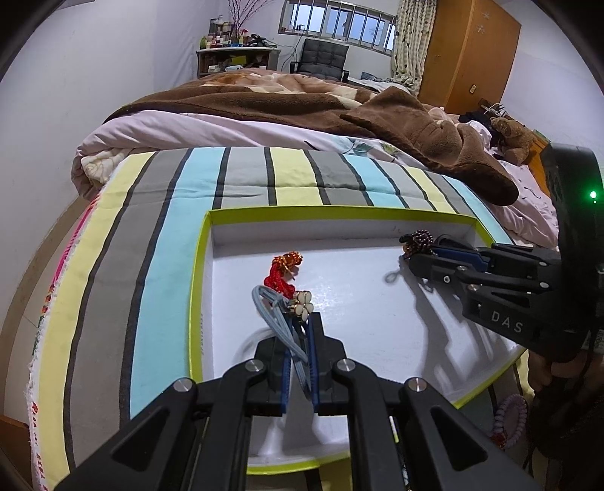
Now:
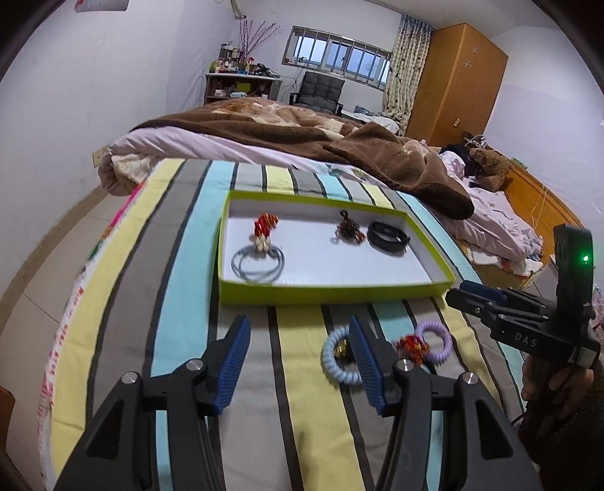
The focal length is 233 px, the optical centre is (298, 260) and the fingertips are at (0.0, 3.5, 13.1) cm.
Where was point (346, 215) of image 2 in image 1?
[414, 242]
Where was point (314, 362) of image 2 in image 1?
out of view
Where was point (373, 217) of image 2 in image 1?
[437, 230]
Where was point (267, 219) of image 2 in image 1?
[284, 264]
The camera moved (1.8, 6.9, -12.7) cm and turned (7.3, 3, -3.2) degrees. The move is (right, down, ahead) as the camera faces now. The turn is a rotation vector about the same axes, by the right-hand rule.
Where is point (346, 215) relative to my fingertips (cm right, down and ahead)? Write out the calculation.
Match in image 1: (414, 242)
Lens distortion: small
Without the rotation = (414, 242) rotated by (-7.3, -3, 3.2) degrees = (399, 278)
Shift in y = 278 - 215 = 63 px
Pixels from centre = 278 - 260 = 18 px
Depth = (focal length * move down - pixels from centre * move ahead) / shift = (233 * 6.9 - 18 * (-12.7)) / 63 = (1607.7 - (-228.6)) / 63 = 1836.3 / 63 = 29.1 cm
Right of the camera ~ 6.3 cm
Down from the camera ~ -5.7 cm
From the fingertips = (right, down, depth) - fingertips = (6.3, -5.7, 29.1) - (0.0, 3.5, 13.1) = (6.3, -9.2, 16.0) cm
Between the fingers? no
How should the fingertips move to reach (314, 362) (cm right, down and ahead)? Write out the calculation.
Match in image 1: out of view, so can't triangulate
Depth by eye ~ 17.7 cm
Right of the camera ~ 1.3 cm
Down from the camera ~ 8.4 cm
From the fingertips = (right, down, depth) - fingertips = (1.3, 8.4, 17.7) - (0.0, 3.5, 13.1) = (1.3, 4.9, 4.6) cm
Between the fingers? no
